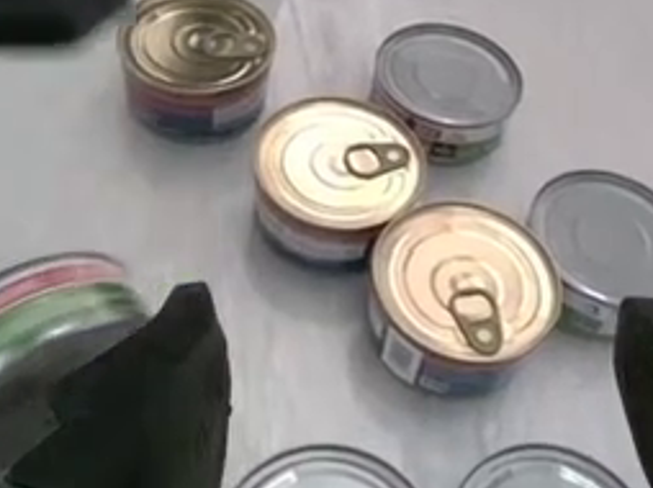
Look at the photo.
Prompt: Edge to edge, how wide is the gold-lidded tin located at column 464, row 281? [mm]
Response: roughly 85 mm

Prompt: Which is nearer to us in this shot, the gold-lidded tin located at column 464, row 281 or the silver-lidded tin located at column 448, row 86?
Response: The nearer one is the gold-lidded tin.

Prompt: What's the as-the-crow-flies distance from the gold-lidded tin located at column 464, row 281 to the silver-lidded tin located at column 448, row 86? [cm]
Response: Roughly 13.7 cm in a straight line.

